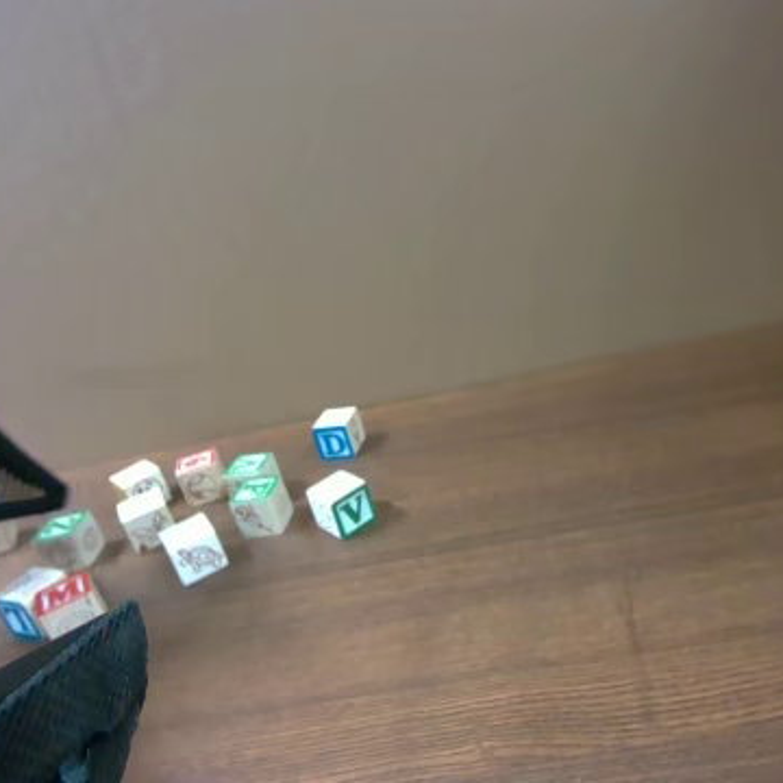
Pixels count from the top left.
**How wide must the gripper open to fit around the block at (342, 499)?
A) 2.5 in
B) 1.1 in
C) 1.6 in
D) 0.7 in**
C

